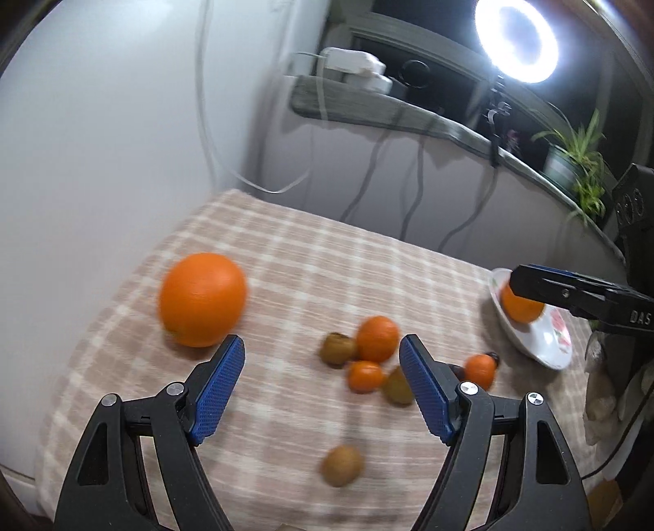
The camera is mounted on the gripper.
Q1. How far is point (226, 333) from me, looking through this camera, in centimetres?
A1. 16.5cm

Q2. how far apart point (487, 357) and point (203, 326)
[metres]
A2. 0.231m

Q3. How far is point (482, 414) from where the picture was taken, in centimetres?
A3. 5.5cm

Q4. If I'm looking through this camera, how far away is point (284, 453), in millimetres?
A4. 128mm

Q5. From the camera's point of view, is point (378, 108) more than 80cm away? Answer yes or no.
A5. No

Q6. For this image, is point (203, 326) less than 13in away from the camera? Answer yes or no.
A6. Yes

